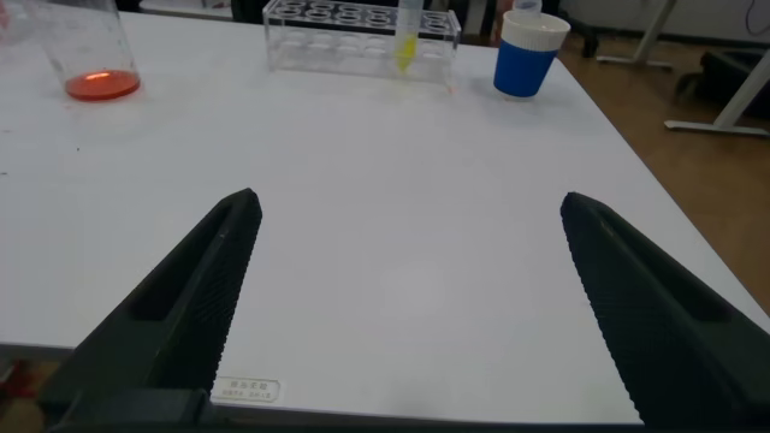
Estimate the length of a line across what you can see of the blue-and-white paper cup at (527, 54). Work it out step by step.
Actual span: about 6.3 cm
Edge pixels: (499, 50), (553, 58)
Span in the image = sqrt((553 - 499)^2 + (58 - 50)^2) = 55 px
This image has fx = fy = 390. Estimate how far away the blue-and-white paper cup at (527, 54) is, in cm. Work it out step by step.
Distance from the camera = focal length * actual span / span in the image = 390 * 6.3 / 55 = 44.7 cm
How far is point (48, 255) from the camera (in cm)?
26.5
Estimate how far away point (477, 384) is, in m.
0.224
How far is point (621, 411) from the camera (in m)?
0.219
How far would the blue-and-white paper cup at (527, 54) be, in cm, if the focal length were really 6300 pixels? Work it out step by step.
Distance from the camera = focal length * actual span / span in the image = 6300 * 6.3 / 55 = 721.6 cm
